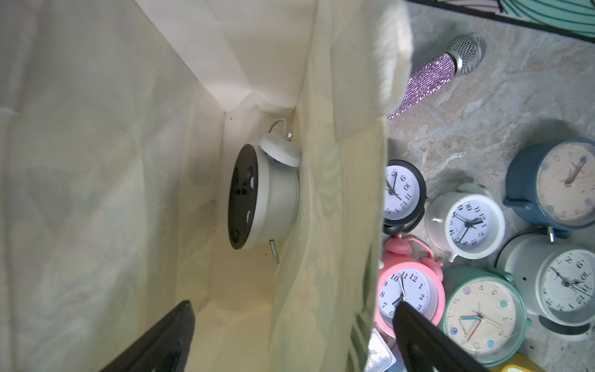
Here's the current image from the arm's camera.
Which is the closer of the two, the glittery microphone at (431, 74) or the alarm clock at (267, 199)? Answer: The alarm clock.
Given 10 in, is the point at (91, 263) nearer the camera than that? Write 1 for yes and 0 for no. Answer: 1
distance the glittery microphone at (431, 74) and the alarm clock at (267, 199)
Report lengths in inches. Answer: 10.8 in.
I'm trying to figure out if the point at (62, 126) or the point at (157, 184) is closer to the camera. Which? Answer: The point at (62, 126).
If I'm looking through this camera, how far away is the point at (204, 59), in inches? Answer: 7.4 in.
What's the camera depth reading for the point at (115, 99), in inches? Answer: 5.4 in.
How long would a straight line from the point at (204, 59) to the point at (215, 67) be, in inches? Answer: 0.5 in.
